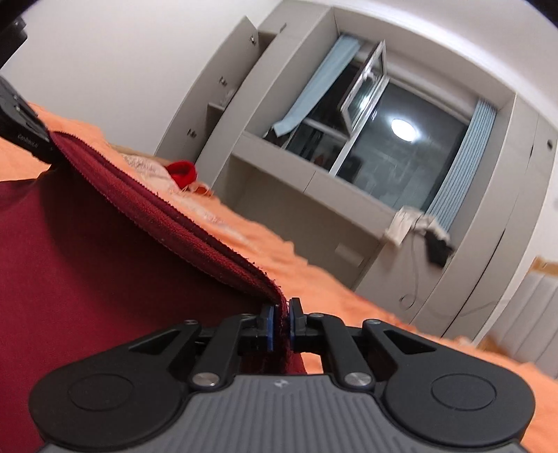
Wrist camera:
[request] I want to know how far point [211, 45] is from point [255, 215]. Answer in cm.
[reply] Estimated: 166.7 centimetres.
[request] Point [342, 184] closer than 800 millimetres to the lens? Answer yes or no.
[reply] no
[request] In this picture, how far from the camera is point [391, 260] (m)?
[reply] Maybe 1.616 metres.
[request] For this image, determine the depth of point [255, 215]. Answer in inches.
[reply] Close to 98.2 inches.
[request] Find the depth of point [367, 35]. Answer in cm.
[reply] The depth is 184.6 centimetres.
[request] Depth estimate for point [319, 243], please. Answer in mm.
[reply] It's roughly 2319 millimetres from the lens.
